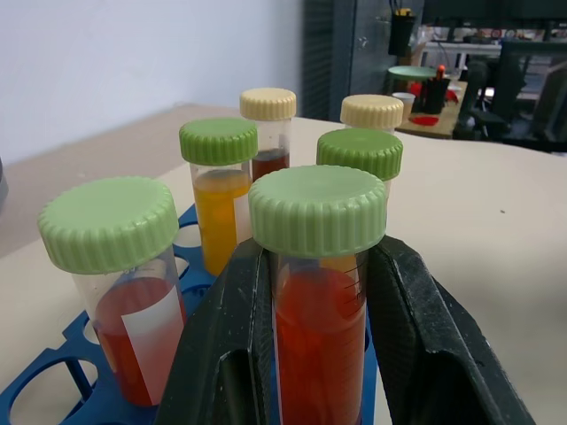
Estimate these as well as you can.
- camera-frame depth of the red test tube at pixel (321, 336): 0.088 meters
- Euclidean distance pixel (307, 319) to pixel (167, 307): 0.055 meters
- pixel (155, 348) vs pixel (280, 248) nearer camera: pixel (280, 248)
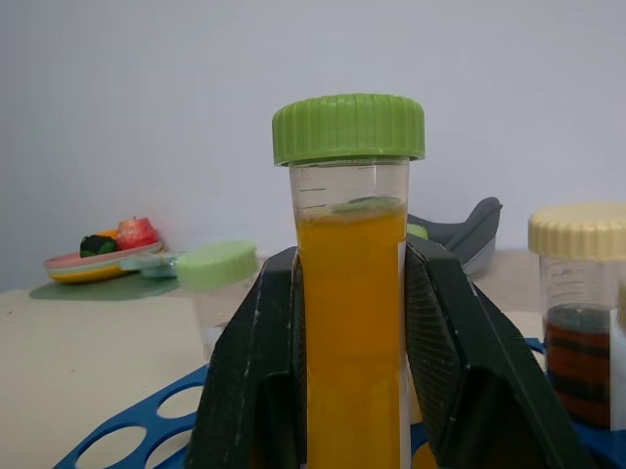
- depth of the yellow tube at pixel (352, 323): 0.083 meters
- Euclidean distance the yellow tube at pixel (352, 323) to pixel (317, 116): 0.043 meters
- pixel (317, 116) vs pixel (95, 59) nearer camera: pixel (317, 116)
